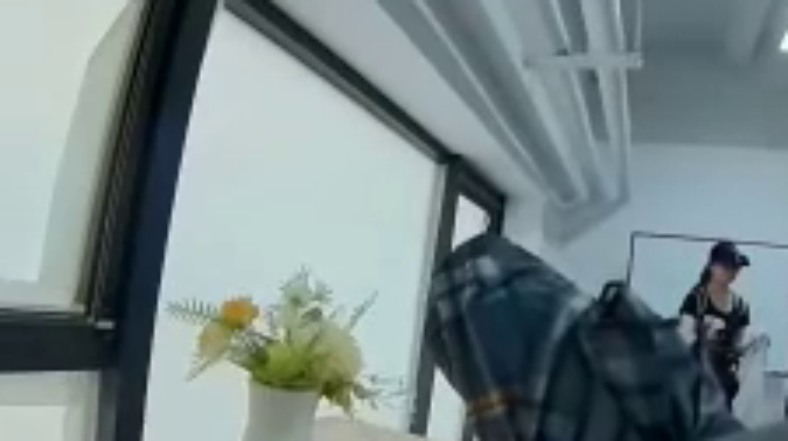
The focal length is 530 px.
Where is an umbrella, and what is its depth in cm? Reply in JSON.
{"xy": [551, 383], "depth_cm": 15.4}
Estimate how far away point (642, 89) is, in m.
3.491
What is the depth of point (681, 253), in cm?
310.1
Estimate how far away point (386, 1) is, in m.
1.265
